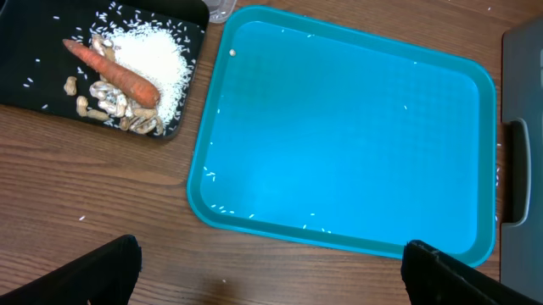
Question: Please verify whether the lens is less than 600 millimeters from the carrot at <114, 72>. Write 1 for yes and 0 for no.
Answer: 1

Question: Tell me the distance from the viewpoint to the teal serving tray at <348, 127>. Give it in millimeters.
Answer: It's about 383 millimeters away.

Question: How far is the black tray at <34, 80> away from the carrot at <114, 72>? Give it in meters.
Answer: About 0.109 meters.

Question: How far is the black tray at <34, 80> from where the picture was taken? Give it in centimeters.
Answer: About 33.3 centimeters.

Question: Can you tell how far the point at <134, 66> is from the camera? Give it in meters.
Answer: Its depth is about 0.353 meters.

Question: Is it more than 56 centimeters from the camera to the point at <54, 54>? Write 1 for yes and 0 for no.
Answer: 0

